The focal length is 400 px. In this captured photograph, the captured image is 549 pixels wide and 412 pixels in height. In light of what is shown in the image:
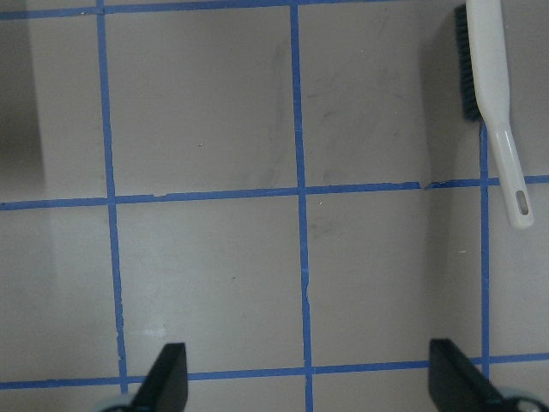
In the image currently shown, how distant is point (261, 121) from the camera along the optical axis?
0.505m

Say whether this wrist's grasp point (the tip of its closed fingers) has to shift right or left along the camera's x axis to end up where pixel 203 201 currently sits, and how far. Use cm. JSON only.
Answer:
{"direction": "left", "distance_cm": 10.4}

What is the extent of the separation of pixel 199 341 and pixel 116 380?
0.123 meters

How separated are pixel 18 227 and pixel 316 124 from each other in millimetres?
404

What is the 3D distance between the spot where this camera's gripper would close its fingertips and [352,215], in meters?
0.369

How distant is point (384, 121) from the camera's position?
50.8 cm

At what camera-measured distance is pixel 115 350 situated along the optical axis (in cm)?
52.2

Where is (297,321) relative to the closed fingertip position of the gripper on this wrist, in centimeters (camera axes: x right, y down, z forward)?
(1.6, 9.2, 36.3)

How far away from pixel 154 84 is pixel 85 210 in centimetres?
18.3

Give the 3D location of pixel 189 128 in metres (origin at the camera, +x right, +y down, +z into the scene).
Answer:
(-0.109, -0.100, 0.504)

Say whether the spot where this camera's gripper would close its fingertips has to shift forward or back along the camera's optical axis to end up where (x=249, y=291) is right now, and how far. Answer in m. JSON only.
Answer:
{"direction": "forward", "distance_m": 0.359}

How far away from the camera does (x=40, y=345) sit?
1.705 ft

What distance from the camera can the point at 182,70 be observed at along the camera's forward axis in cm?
49.9

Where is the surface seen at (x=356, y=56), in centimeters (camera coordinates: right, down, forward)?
(10.2, -19.1, 50.2)

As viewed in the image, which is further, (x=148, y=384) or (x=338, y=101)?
(x=338, y=101)

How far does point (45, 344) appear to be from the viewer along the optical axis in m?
0.520

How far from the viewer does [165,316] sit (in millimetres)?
520

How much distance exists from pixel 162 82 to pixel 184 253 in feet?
0.715

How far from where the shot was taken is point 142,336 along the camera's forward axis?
1.710 ft

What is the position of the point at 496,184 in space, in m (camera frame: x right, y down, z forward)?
(0.286, -0.031, 0.516)

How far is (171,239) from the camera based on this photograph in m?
0.513

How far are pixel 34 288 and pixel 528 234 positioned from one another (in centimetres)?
64.8

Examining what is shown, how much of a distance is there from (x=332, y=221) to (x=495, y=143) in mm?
209

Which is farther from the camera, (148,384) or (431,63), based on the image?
(431,63)
